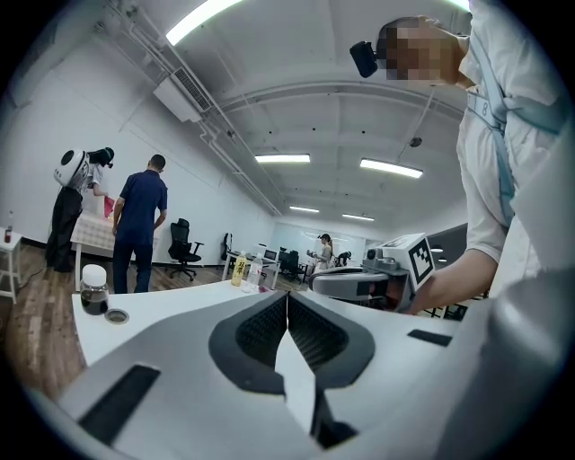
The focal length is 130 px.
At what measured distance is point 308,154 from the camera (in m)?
2.339

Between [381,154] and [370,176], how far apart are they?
0.941m

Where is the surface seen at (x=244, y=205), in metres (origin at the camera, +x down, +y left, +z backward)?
(-0.775, 1.442, -4.537)

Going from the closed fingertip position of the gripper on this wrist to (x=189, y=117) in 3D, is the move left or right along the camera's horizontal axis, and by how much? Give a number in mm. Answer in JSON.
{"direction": "left", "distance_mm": 1736}

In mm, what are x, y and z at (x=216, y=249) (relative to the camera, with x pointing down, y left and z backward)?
(621, 1990, -3608)

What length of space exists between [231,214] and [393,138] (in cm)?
453.2

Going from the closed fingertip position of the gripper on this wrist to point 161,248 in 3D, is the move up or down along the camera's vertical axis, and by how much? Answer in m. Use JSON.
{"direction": "down", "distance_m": 0.363}

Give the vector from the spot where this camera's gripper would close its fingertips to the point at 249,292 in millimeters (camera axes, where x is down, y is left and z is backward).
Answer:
(313, 218, -598)

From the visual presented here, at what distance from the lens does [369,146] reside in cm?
247.2

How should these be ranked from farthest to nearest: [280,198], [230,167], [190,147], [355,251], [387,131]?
1. [280,198]
2. [355,251]
3. [230,167]
4. [190,147]
5. [387,131]

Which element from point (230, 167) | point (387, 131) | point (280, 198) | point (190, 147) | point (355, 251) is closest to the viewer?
point (387, 131)

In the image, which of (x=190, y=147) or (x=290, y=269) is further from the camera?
(x=290, y=269)

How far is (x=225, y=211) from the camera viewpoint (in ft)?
12.239

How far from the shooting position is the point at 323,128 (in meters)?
2.388

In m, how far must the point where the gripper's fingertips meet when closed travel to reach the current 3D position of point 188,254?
2.981

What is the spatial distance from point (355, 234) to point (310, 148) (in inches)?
148.48

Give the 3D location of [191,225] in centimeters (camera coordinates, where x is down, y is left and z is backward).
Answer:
(-6.0, 220.0, -278.0)

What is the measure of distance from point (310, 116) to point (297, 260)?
180.96 inches

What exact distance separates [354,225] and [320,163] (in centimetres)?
303.9

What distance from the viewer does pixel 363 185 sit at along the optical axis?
3925mm

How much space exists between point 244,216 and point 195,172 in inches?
88.91

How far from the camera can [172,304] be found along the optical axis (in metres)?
0.338

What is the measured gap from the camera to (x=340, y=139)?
100.95 inches

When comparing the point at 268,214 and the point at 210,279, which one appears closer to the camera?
the point at 210,279

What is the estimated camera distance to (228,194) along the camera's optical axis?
12.333 ft

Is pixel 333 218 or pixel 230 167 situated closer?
pixel 230 167

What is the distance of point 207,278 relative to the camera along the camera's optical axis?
8.397 ft
